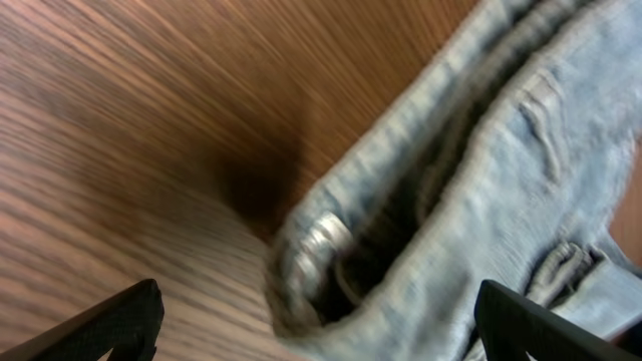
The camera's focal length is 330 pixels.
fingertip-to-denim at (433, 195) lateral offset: right by 58 millimeters
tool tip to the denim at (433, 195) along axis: 75 millimeters
